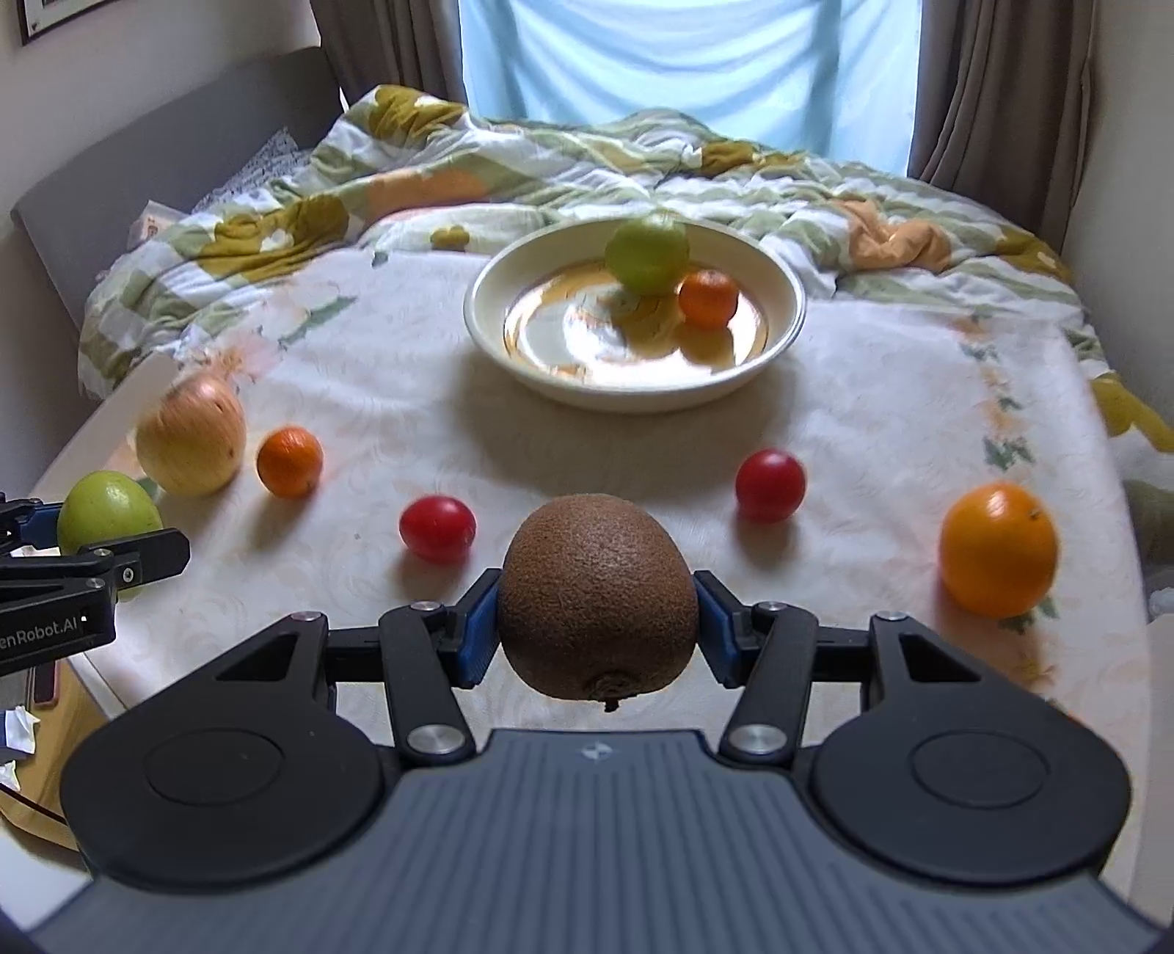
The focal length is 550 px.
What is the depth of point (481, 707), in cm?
18.1
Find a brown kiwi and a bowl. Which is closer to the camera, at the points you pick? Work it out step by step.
Brown kiwi: at (596, 597), depth ≈ 10.5 cm
Bowl: at (548, 312), depth ≈ 33.6 cm
Comparison: 10.5 < 33.6
Closer: brown kiwi
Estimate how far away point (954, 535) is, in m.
0.18
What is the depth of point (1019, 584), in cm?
16.0
